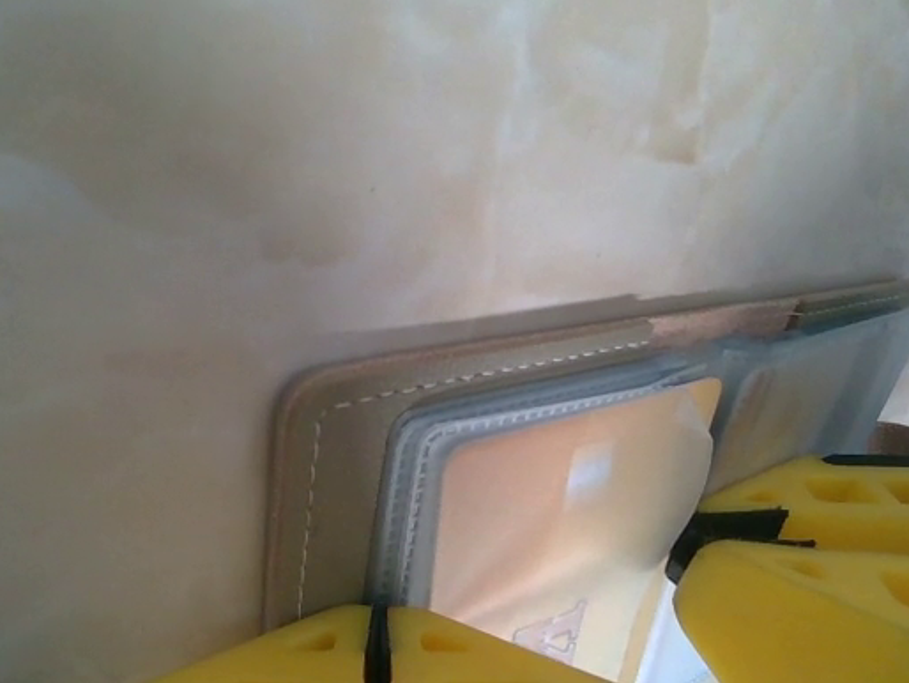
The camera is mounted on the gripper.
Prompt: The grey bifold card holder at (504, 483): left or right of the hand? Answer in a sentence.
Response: I'm going with right.

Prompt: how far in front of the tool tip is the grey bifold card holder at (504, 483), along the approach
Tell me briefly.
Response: About 0.6 centimetres along the axis.

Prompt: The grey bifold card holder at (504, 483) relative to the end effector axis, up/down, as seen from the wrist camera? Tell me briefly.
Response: Approximately 2.1 centimetres up.

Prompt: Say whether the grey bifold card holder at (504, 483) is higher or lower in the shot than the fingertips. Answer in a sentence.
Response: The grey bifold card holder at (504, 483) is higher in the shot.

